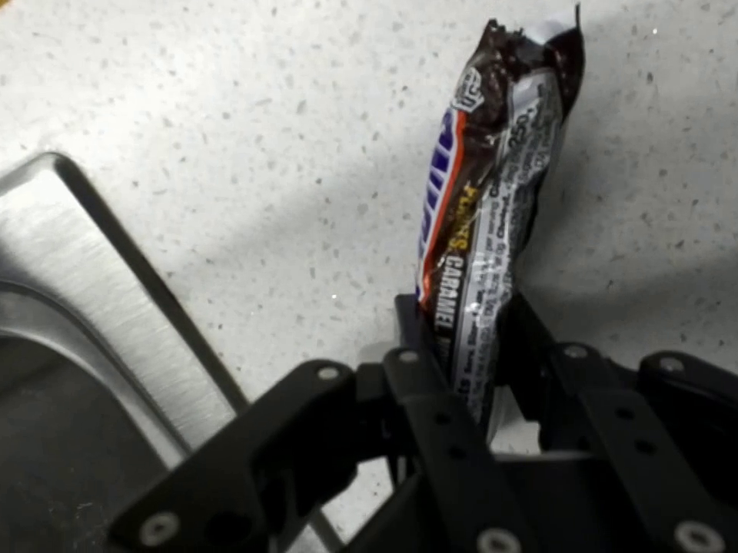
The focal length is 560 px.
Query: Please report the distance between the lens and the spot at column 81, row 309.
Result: Approximately 202 mm
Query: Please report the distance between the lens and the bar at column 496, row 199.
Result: Approximately 136 mm
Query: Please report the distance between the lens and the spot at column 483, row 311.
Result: Approximately 143 mm
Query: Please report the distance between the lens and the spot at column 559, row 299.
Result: Approximately 188 mm
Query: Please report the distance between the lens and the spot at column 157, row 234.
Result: Approximately 194 mm
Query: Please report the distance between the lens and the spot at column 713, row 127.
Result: Approximately 168 mm
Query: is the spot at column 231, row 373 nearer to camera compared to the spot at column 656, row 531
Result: No
